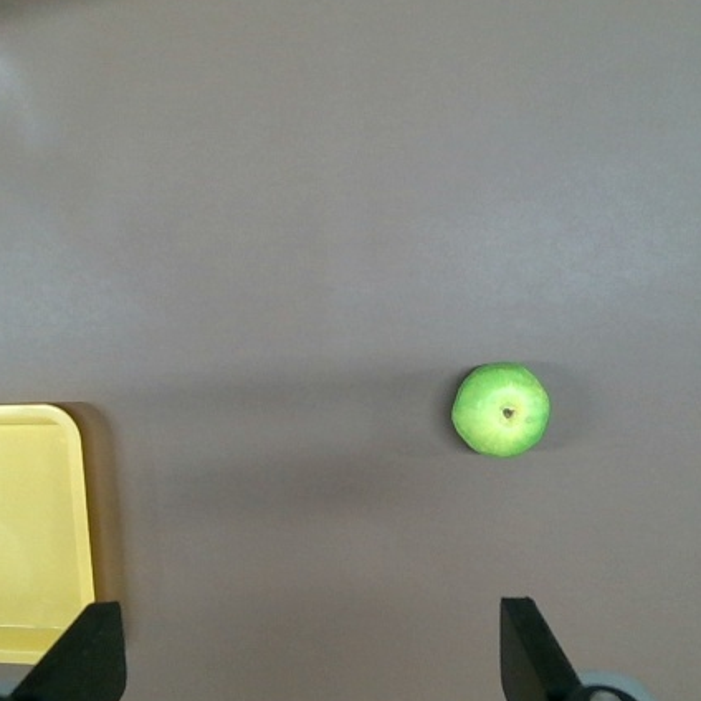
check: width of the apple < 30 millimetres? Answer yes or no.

No

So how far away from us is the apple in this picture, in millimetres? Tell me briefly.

496 millimetres.

